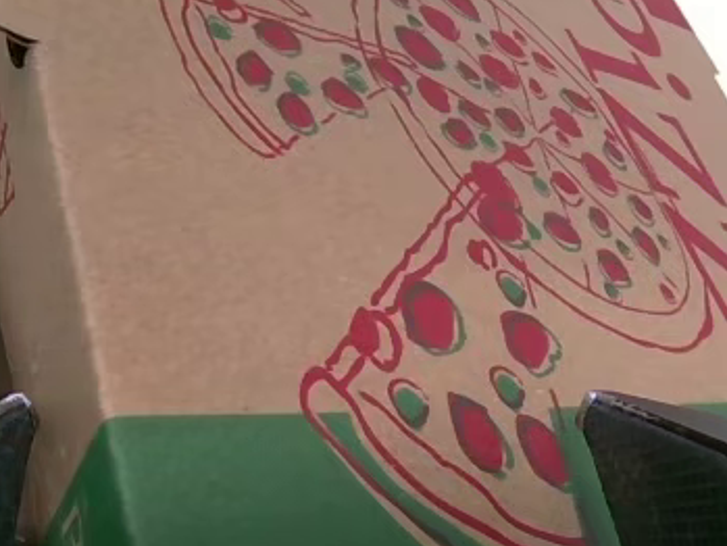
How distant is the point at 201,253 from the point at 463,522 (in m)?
0.044

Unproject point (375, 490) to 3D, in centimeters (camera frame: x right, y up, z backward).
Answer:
(0.1, -2.5, -9.2)

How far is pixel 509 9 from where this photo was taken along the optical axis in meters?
0.194

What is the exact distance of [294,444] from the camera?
8.8 cm

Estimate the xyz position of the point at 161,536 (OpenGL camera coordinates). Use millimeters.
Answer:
(-19, -25, -73)

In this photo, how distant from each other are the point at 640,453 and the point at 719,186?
0.132m

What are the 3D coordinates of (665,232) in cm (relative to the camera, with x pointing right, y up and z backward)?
(6.2, 0.8, -17.9)

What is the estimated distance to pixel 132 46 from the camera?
0.108m

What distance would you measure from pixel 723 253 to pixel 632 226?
0.106 ft

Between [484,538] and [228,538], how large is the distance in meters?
0.035

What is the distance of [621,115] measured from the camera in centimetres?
20.0

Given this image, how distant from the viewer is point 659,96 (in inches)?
8.68

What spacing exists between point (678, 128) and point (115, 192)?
0.538 feet

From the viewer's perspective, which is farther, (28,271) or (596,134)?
(596,134)

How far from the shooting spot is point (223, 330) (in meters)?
0.091

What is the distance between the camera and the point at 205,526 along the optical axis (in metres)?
0.076

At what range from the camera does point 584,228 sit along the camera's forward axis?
6.23 inches

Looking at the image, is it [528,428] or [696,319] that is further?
[696,319]

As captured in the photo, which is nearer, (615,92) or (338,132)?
(338,132)

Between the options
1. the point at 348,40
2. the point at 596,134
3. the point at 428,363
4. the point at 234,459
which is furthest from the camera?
the point at 596,134

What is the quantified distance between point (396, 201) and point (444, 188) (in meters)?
0.013

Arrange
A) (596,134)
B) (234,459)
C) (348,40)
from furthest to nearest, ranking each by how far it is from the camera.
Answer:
(596,134) > (348,40) > (234,459)

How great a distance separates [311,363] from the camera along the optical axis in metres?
0.096
